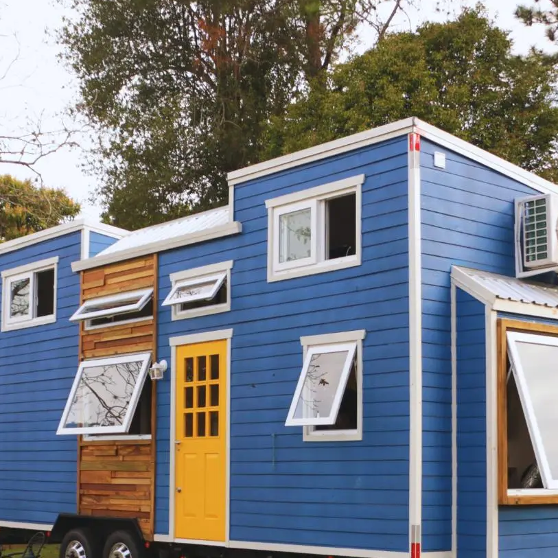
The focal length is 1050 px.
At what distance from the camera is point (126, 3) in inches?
951

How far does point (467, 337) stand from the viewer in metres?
8.74

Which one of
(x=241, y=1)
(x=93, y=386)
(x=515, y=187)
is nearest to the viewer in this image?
(x=515, y=187)

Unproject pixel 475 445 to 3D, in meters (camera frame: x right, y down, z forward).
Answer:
(1.60, 1.35, 8.52)

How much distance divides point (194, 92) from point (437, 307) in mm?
16922

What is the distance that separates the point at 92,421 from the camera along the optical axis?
38.4ft

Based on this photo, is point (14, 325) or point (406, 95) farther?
point (406, 95)

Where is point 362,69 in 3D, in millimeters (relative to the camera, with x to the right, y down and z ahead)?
(1580, -3943, 20039)

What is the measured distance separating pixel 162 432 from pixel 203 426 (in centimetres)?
65

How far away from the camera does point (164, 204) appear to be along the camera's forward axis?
24167mm

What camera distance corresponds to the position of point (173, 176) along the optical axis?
78.2 ft

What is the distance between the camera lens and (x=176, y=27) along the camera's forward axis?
954 inches

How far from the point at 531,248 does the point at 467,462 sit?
2.24 meters

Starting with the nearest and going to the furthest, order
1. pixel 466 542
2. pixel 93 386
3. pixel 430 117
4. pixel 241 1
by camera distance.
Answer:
pixel 466 542, pixel 93 386, pixel 430 117, pixel 241 1

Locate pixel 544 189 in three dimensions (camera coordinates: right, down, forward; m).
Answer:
(2.61, -0.88, 10.37)

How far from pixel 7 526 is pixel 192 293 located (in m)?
4.67

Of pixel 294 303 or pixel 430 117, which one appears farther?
pixel 430 117

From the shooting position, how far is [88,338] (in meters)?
12.4

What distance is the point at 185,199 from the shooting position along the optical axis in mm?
24327

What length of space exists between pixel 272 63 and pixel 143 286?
13.7m

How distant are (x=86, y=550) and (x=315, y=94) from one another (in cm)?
1142

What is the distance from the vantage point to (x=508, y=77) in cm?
2057
